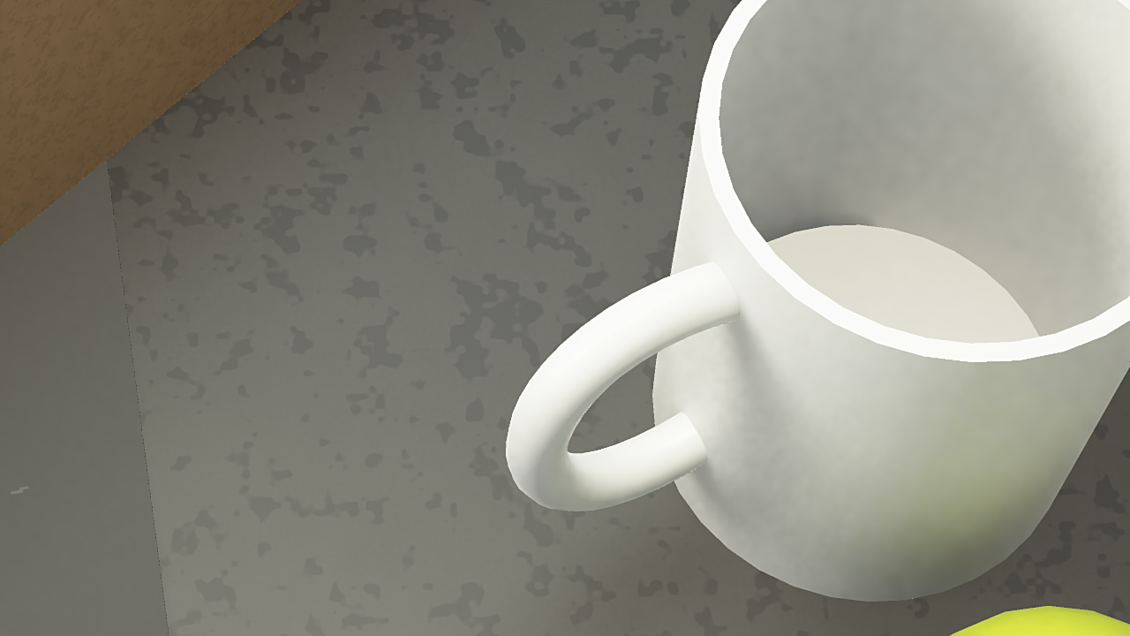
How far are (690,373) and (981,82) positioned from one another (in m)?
0.072

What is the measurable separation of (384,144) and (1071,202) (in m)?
0.136

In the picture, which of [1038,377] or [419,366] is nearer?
[1038,377]

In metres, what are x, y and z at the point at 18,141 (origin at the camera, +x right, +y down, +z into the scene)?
(-0.100, -0.032, 0.435)

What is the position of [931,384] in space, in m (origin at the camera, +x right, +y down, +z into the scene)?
(0.054, 0.010, 0.350)

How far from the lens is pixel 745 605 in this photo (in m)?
0.428

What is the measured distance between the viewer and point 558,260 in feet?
1.506

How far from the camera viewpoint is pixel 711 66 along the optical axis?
0.364 meters

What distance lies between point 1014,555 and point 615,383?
3.16 inches

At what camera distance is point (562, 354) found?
0.361 metres

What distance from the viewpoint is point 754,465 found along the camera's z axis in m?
0.399

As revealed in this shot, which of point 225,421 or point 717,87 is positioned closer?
point 717,87

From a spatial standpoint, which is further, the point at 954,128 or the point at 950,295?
the point at 950,295

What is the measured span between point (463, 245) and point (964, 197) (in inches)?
3.79

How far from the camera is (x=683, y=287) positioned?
36.0 cm

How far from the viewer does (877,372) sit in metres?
0.351

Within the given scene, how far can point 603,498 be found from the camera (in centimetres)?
40.5

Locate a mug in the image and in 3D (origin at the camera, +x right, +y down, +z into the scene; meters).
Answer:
[906,229], at (0.066, -0.017, 0.459)
